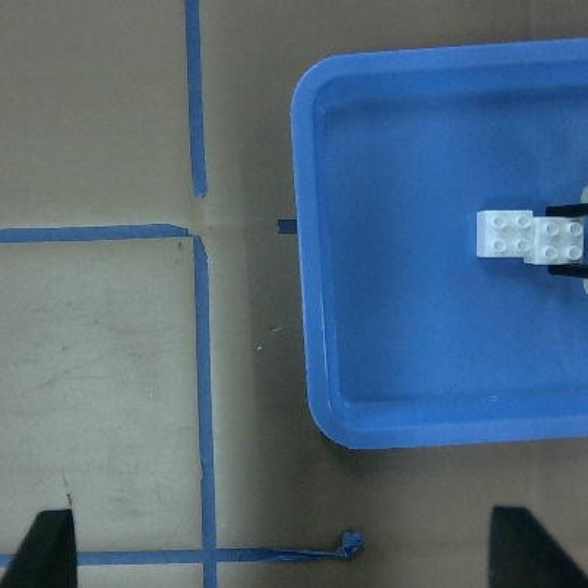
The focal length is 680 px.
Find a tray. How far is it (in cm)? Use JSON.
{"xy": [439, 345], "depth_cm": 48.7}
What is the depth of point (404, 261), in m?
0.485
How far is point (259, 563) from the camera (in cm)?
49.8
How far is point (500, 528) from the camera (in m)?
0.139
